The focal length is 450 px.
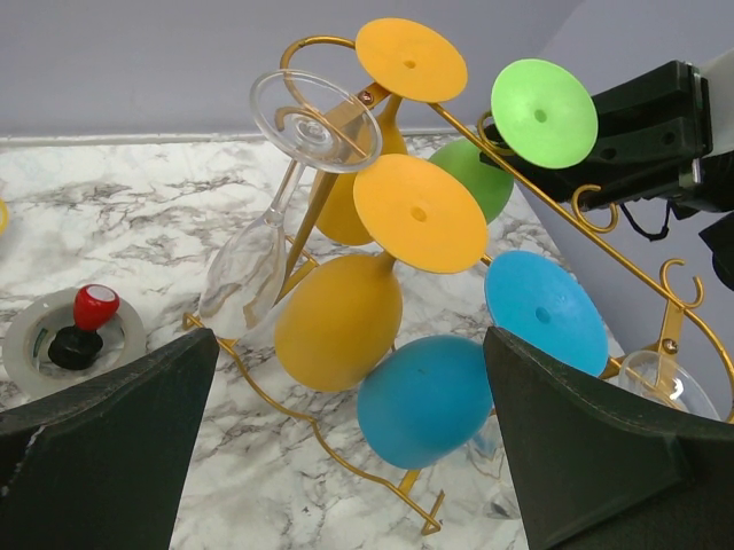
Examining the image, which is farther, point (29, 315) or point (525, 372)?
point (29, 315)

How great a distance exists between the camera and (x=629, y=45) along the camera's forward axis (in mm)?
689

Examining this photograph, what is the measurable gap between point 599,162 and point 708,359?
1.905ft

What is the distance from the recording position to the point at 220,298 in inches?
12.76

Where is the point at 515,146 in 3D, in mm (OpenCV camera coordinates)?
(88, -82, 273)

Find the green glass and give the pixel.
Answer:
(544, 114)

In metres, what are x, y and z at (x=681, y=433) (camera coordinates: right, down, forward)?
(0.044, 0.021, 0.062)

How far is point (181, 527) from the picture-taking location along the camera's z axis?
401mm

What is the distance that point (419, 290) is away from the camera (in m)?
0.65

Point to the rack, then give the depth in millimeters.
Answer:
[314, 422], 489 millimeters

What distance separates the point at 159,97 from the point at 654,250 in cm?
76.4

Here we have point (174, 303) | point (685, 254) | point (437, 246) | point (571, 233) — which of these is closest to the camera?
point (437, 246)

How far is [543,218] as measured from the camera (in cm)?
85.5

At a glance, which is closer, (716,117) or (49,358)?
(716,117)

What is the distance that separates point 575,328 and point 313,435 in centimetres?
33.7

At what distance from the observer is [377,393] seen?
0.31 m

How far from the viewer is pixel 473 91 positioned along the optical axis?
0.83m

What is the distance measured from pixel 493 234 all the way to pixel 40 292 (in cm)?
63.9

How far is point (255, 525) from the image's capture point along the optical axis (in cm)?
42.3
